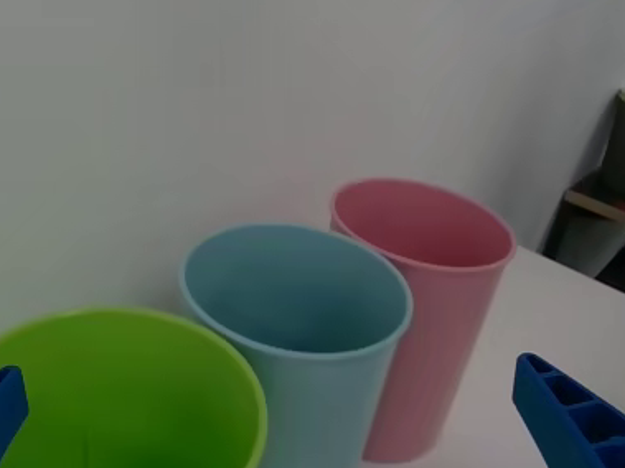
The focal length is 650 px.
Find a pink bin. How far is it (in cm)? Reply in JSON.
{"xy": [422, 388], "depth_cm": 56.3}
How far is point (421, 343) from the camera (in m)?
0.54
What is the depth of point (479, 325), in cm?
56.5
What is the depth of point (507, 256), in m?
0.53
